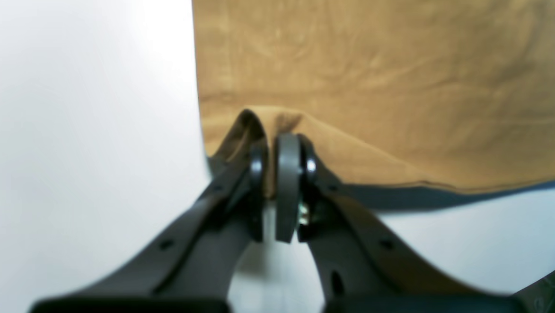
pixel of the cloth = (388, 77)
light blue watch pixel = not in the image
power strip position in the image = not visible
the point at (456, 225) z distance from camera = 0.210 m
